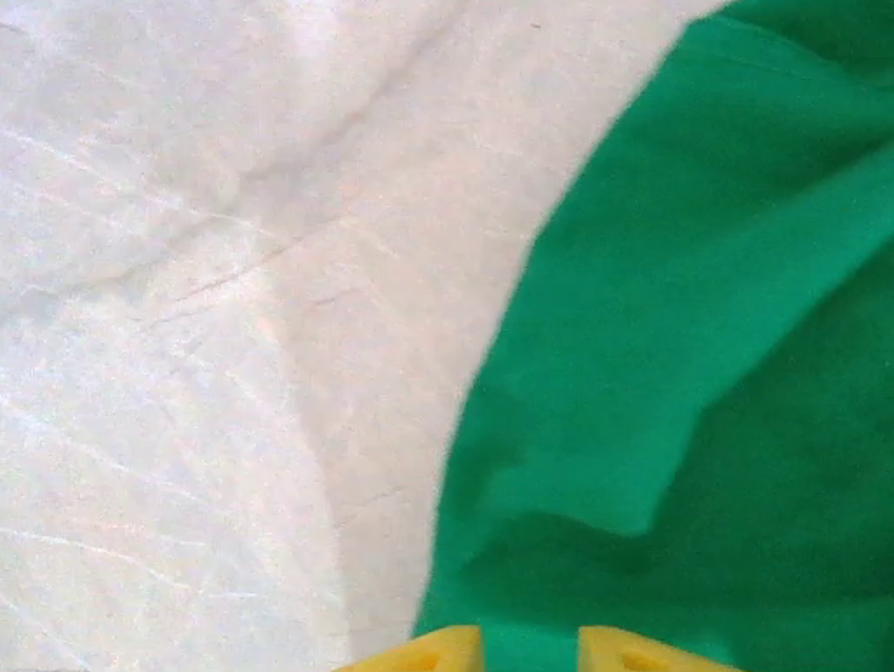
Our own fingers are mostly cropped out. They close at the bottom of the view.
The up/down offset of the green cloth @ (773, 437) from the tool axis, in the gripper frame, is 18 mm up.
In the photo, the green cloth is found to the right of the gripper.
